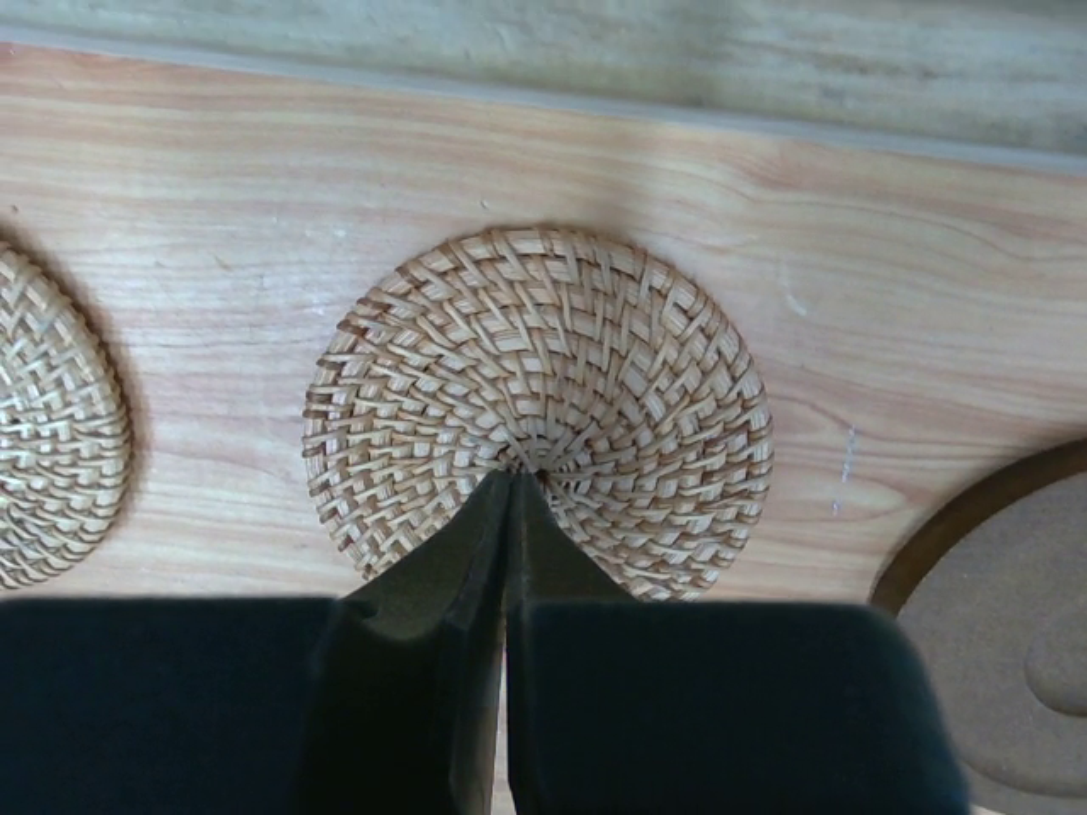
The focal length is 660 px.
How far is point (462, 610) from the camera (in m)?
0.07
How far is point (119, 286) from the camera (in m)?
0.14
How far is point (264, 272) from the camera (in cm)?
14.2
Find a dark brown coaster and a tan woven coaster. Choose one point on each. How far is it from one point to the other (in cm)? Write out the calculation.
Dark brown coaster: at (987, 586), depth: about 15.3 cm
Tan woven coaster: at (556, 355), depth: about 14.2 cm
Difference in the image plane: about 11.4 cm
Depth difference = 15.3 - 14.2 = 1.1 cm
Total distance = sqrt(difference in the image plane^2 + depth difference^2) = sqrt(11.4^2 + 1.1^2) = 11.5 cm
